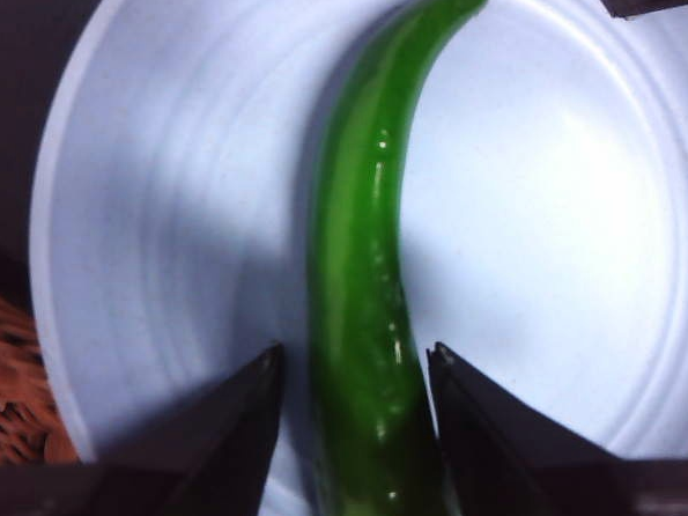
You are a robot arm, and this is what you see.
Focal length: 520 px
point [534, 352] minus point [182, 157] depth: 4 cm
